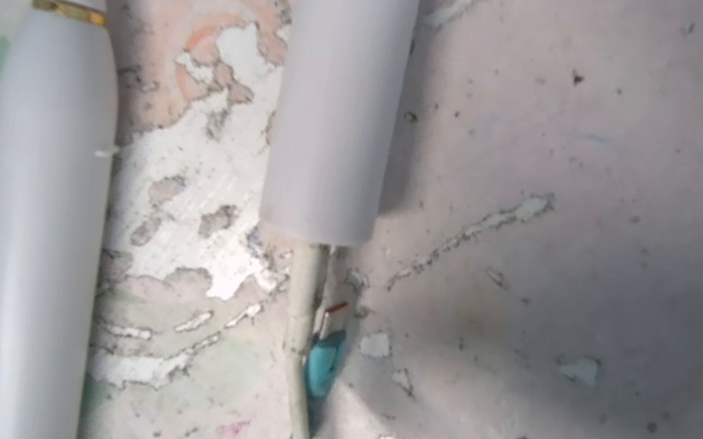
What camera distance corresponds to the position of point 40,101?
11.0 centimetres

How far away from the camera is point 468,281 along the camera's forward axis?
0.109 metres

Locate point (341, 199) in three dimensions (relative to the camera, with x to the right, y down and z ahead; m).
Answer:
(-0.002, -0.004, 0.101)

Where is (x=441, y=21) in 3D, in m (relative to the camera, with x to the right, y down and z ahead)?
(0.021, -0.042, 0.103)

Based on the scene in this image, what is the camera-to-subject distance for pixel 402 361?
0.382ft

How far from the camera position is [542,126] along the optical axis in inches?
3.92

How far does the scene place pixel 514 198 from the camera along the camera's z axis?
10.3cm

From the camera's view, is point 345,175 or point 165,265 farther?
point 165,265

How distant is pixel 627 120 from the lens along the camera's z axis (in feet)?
0.310

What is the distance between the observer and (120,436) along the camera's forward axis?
0.473 feet

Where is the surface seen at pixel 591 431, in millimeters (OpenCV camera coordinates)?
(56, 46, 106)

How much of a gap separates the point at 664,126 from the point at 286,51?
87mm

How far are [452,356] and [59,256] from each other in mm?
100

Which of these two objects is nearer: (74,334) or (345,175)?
(345,175)

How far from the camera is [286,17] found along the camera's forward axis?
11.2 centimetres

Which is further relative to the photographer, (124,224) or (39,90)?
(124,224)

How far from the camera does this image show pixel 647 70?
3.63 inches

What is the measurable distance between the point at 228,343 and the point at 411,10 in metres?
0.091

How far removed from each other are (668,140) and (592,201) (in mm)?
19

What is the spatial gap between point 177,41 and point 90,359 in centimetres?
8.9

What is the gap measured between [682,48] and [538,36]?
2.9 centimetres
